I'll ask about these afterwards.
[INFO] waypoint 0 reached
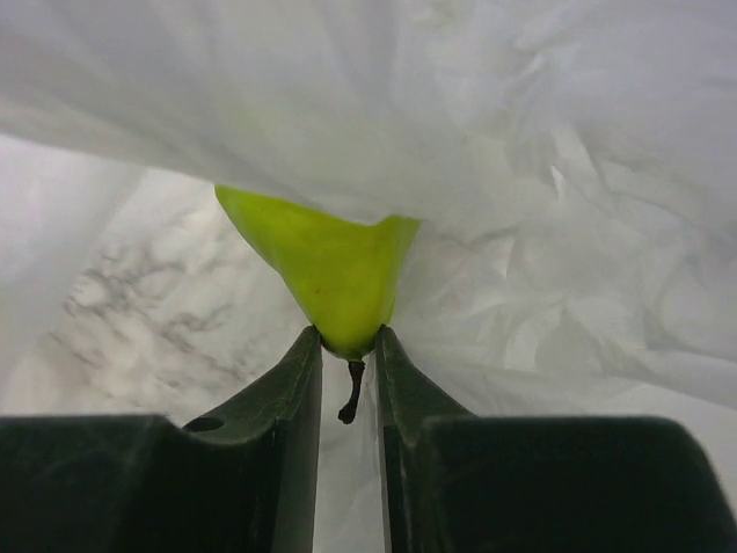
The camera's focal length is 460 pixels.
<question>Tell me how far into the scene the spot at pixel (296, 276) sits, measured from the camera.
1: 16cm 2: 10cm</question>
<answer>1</answer>
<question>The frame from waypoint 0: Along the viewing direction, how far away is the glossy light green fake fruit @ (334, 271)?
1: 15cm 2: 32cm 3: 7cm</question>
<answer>1</answer>
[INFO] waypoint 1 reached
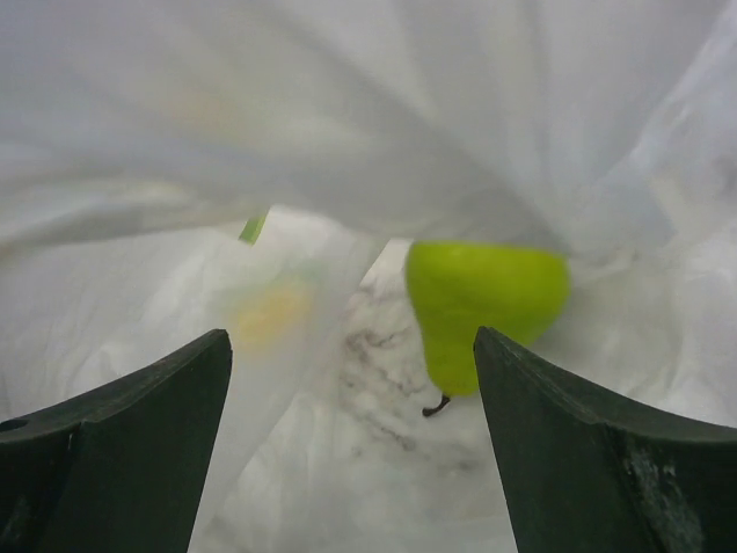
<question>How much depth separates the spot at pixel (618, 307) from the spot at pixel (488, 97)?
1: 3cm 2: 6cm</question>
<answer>2</answer>
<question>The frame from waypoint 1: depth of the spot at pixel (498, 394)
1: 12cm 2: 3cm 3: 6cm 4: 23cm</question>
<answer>1</answer>
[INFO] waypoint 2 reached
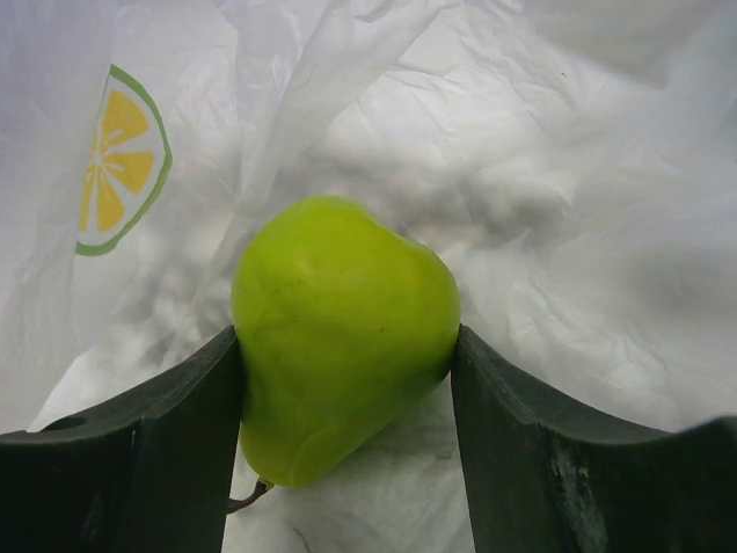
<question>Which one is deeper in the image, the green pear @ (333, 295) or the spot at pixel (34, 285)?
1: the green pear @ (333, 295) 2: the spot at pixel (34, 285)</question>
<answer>2</answer>
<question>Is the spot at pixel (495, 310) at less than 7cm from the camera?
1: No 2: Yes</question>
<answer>1</answer>
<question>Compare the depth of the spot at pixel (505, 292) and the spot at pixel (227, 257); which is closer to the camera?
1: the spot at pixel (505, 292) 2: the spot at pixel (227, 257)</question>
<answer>1</answer>
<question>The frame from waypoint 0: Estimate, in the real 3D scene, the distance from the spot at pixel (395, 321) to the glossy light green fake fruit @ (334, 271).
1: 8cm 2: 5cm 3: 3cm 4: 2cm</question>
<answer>2</answer>
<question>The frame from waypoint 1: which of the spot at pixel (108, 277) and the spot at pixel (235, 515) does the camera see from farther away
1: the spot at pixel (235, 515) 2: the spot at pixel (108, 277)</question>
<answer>2</answer>
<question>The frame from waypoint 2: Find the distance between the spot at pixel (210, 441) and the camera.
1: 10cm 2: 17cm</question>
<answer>1</answer>
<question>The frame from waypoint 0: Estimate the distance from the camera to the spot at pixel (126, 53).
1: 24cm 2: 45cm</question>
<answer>1</answer>
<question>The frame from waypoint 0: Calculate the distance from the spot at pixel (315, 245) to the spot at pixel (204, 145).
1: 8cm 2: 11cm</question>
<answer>2</answer>
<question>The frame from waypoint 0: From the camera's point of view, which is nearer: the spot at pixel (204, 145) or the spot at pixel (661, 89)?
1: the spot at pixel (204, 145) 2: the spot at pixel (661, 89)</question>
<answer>2</answer>
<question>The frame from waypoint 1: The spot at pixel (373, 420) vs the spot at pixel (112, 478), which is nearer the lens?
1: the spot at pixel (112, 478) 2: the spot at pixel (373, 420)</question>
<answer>1</answer>
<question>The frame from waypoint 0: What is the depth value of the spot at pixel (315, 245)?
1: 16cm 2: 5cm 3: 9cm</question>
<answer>1</answer>
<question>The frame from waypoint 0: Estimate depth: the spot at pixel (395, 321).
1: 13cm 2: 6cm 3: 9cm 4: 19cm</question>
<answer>4</answer>
